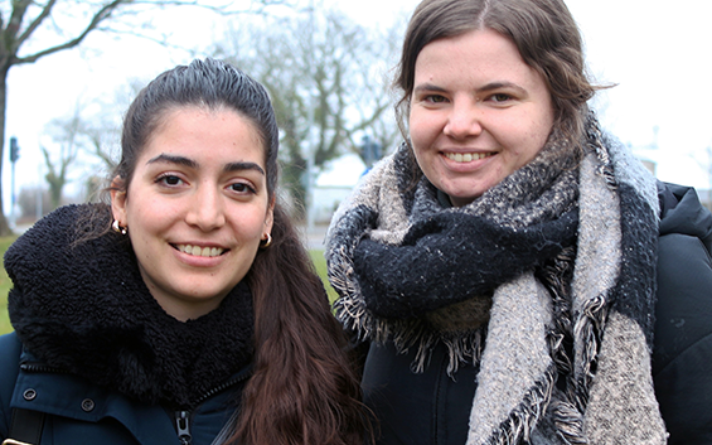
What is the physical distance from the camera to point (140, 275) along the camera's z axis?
199 cm

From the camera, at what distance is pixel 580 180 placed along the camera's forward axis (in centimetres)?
194

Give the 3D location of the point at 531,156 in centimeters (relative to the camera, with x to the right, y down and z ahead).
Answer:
(42, -16, 199)

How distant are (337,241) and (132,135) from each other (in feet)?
1.92

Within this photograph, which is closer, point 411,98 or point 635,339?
point 635,339

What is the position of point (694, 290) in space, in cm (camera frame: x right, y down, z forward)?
(71, 14, 172)

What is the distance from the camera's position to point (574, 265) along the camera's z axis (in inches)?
74.3

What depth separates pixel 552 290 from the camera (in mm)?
1894

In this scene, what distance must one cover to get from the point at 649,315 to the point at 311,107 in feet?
104

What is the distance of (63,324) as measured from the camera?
5.80ft

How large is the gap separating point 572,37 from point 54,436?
60.1 inches

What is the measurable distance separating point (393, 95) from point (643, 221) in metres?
0.90

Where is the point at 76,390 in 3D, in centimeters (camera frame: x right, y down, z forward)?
(-62, 37, 177)

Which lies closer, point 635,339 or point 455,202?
point 635,339

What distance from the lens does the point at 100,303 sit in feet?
6.04

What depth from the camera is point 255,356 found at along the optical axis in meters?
2.03

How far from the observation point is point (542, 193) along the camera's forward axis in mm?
1963

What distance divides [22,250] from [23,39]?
49.9 ft

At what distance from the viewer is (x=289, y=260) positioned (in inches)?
89.3

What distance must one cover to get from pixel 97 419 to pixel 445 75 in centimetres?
113
